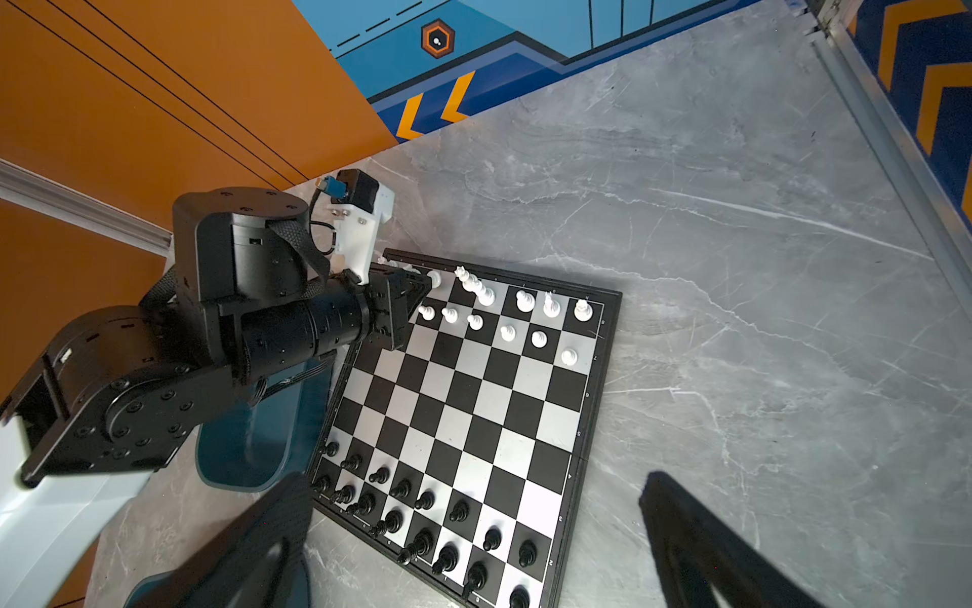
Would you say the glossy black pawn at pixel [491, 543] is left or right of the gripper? Right, I think.
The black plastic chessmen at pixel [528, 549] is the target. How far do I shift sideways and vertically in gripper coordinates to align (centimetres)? You'd move 5.1 centimetres right and 24.8 centimetres down.
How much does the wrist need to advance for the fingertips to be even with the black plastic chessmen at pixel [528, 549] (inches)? 4.6 inches or so.
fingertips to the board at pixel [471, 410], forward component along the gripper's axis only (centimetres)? It's 21.9 centimetres.
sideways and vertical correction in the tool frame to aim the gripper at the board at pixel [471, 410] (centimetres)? The gripper should go 0.1 centimetres left and 18.8 centimetres down.
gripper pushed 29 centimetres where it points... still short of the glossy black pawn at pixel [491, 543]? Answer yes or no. No.
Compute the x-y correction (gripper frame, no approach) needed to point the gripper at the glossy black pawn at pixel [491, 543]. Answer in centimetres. It's 1.8 centimetres right and 25.2 centimetres down.
